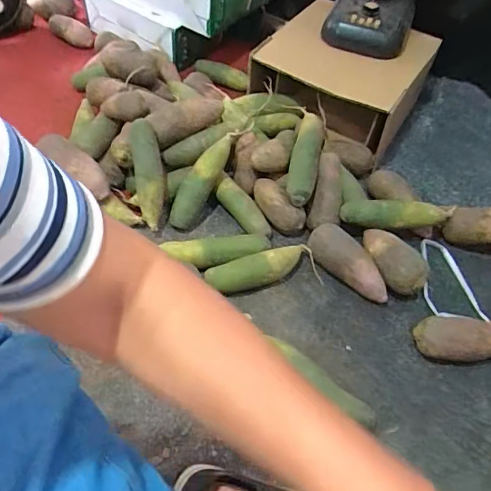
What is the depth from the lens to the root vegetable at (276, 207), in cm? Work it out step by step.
Edges: (254, 184), (302, 230)
True size parallel to the image plane ≈ 13.2 cm
Size in the image = √((302 − 254)² + (230 − 184)²) = 66 px
Focal length ≈ 430 px
Distance = focal length × true size ÷ size in the image = 430 × 13.2 ÷ 66 = 86.0 cm
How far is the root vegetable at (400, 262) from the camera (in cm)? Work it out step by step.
Edges: (372, 229), (412, 295)
True size parallel to the image plane ≈ 14.2 cm
Size in the image = √((412 − 372)² + (295 − 229)²) = 77 px
Distance = focal length × true size ÷ size in the image = 430 × 14.2 ÷ 77 = 79.3 cm
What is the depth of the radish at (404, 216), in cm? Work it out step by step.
Edges: (339, 212), (450, 216)
True size parallel to the image plane ≈ 21.1 cm
Size in the image = √((450 − 339)² + (216 − 212)²) = 111 px
Distance = focal length × true size ÷ size in the image = 430 × 21.1 ÷ 111 = 81.7 cm
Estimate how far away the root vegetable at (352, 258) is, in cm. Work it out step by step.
Edges: (310, 233), (387, 298)
True size parallel to the image plane ≈ 18.1 cm
Size in the image = √((387 − 310)² + (298 − 233)²) = 101 px
Distance = focal length × true size ÷ size in the image = 430 × 18.1 ÷ 101 = 77.1 cm
